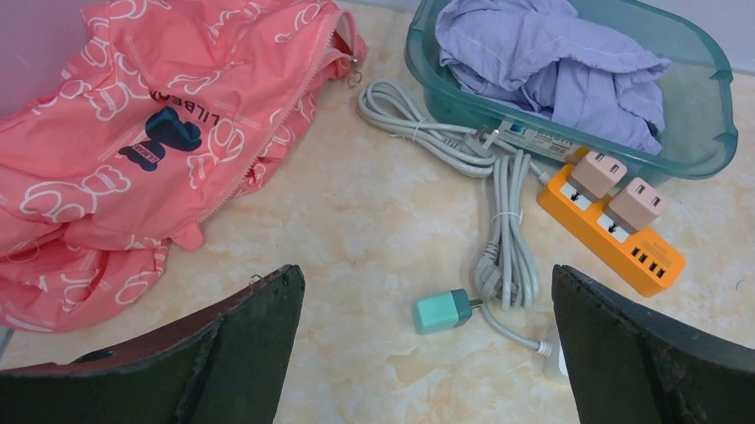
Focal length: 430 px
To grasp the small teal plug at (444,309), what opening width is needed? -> 29 millimetres, roughly.
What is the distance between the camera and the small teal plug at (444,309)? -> Estimated at 362 millimetres.
